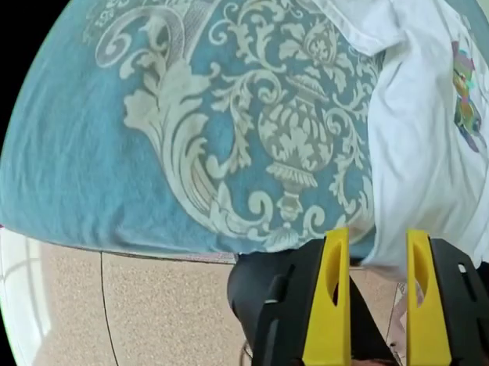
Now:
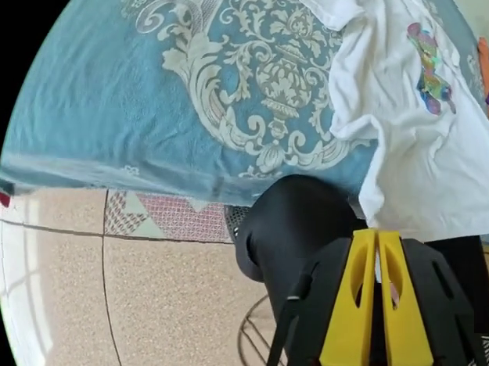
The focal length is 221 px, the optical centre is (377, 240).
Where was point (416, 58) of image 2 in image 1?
[452, 84]
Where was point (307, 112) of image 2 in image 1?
[328, 176]
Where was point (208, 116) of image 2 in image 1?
[192, 201]
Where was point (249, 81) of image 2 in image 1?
[248, 138]
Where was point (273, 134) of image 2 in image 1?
[283, 216]
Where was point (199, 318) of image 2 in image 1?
[201, 337]
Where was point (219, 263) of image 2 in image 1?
[223, 285]
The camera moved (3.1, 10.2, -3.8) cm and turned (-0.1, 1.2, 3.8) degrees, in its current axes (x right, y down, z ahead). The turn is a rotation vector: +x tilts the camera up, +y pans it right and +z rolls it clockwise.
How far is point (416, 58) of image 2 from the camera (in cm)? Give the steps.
In image 1: (452, 84)
Lens distortion: too large to triangulate
Depth by eye ~ 41.0 cm
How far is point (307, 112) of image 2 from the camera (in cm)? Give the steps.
In image 1: (328, 176)
Lens distortion: too large to triangulate
Depth by eye ~ 24.3 cm
